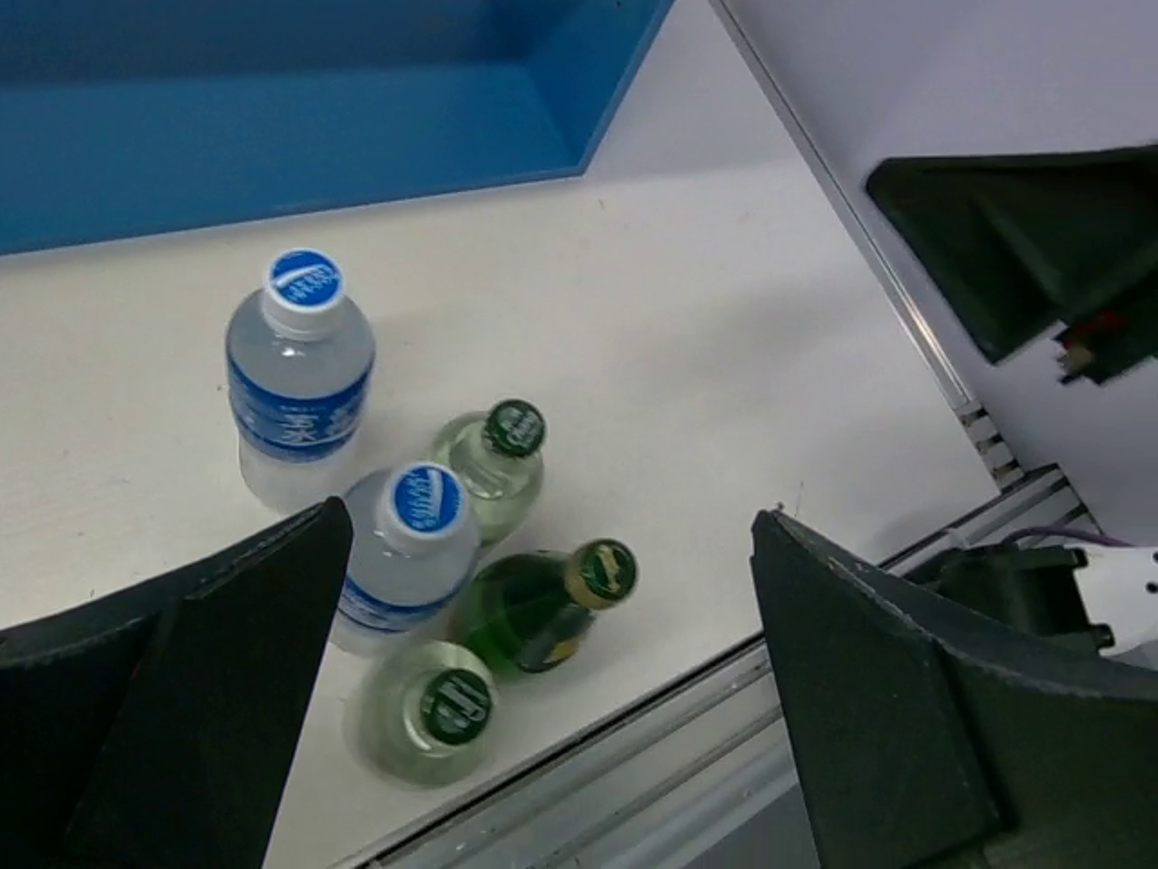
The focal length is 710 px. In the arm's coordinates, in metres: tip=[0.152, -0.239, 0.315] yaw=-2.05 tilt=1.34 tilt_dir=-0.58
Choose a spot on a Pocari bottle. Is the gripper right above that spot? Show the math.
Pocari bottle: pixel (417, 529)
Going straight down, the gripper lands at: (365, 675)
Offset right in the image ≈ -0.012 m (measured parallel to the ground, though from here the point appears right of the landing spot)
Offset up in the image ≈ 0.027 m
Image right, in the arm's axes = (cos(yaw), sin(yaw)) = (cos(-2.05), sin(-2.05)) = (-0.461, -0.887)
Image up, in the arm's axes = (-sin(yaw), cos(yaw)) = (0.887, -0.461)
Move = offset right × image right + offset up × image up = -0.012 × (-0.461, -0.887) + 0.027 × (0.887, -0.461) = (0.029, -0.002) m
Goal = tip + move = (0.152, -0.239) + (0.029, -0.002) = (0.181, -0.241) m
Length of the move = √(0.029² + (-0.002)²) = 0.029 m
Lined up (within 0.02 m)? 0.029 ≥ 0.02, so no
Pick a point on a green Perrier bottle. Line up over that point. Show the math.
Green Perrier bottle: pixel (525, 614)
Going straight down, the gripper lands at: (365, 675)
Offset right in the image ≈ 0.059 m
Offset up in the image ≈ 0.021 m
Image right, in the arm's axes = (cos(yaw), sin(yaw)) = (cos(-2.05), sin(-2.05)) = (-0.461, -0.887)
Image up, in the arm's axes = (-sin(yaw), cos(yaw)) = (0.887, -0.461)
Move = offset right × image right + offset up × image up = 0.059 × (-0.461, -0.887) + 0.021 × (0.887, -0.461) = (-0.009, -0.062) m
Goal = tip + move = (0.152, -0.239) + (-0.009, -0.062) = (0.143, -0.301) m
Length of the move = √((-0.009)² + (-0.062)²) = 0.063 m
Lined up before the move (within 0.02 m)? 0.063 ≥ 0.02, so no
